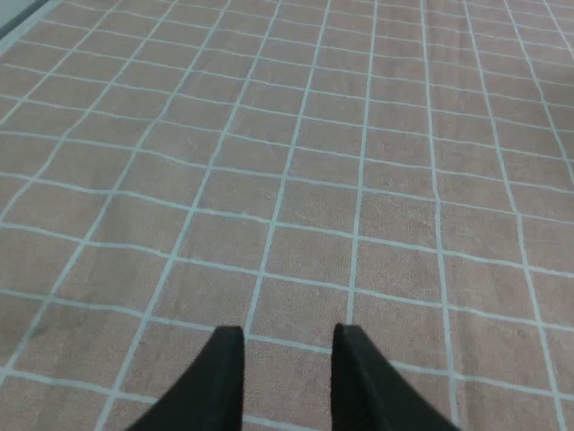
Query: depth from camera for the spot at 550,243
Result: 13.1in.
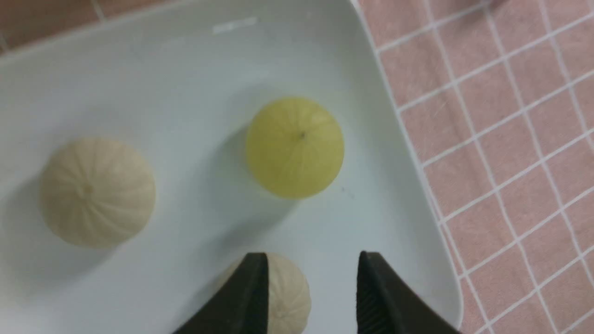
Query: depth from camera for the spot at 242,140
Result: 8.9in.
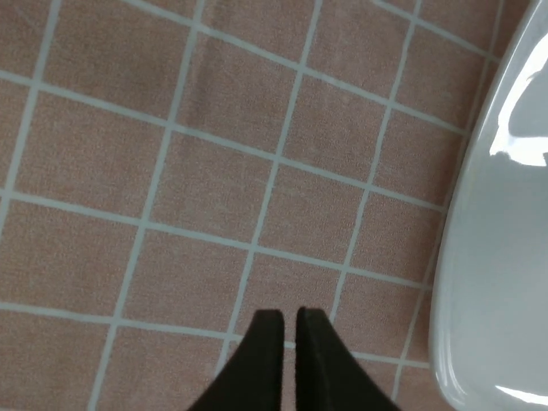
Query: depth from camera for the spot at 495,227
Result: 10.4in.
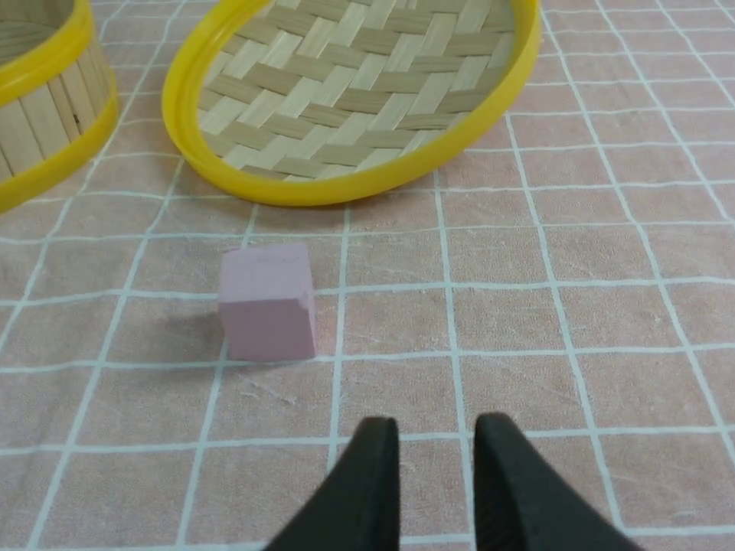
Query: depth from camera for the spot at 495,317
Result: 11.7in.
